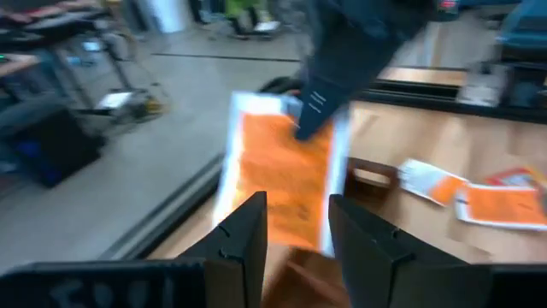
Q: is the surface at x=174, y=74 more distant from the lens than the surface at x=257, y=161
(A) Yes
(B) No
A: A
Q: I'm trying to tell which is farther from the camera, the surface at x=398, y=133 or the surface at x=248, y=131.
(A) the surface at x=398, y=133
(B) the surface at x=248, y=131
A: A
Q: In this picture, how far from the camera is the surface at x=124, y=237?
(A) 160.9cm
(B) 103.1cm
(C) 42.3cm
(D) 66.0cm
A: A
Q: What's the distance to the surface at x=482, y=80 from the camera position?
(A) 24.2cm
(B) 51.8cm
A: B
Q: From the camera, how far is the surface at x=449, y=97?
(A) 50.6cm
(B) 26.4cm
A: A
